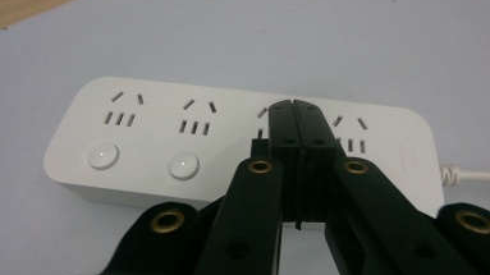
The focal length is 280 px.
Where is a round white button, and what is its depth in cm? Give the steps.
Location: (102, 157)
Edges: (89, 163), (117, 149)
Size in pixels = sqrt((117 - 89)^2 + (163 - 149)^2) = 31 px
Physical size: about 1.5 cm
Depth = focal length * physical size / size in pixels = 280 * 1.5 / 31 = 13.5 cm
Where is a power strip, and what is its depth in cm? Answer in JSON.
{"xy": [150, 146], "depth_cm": 14.4}
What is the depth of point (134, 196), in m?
0.138
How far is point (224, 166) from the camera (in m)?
0.140
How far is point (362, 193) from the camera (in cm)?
6.8
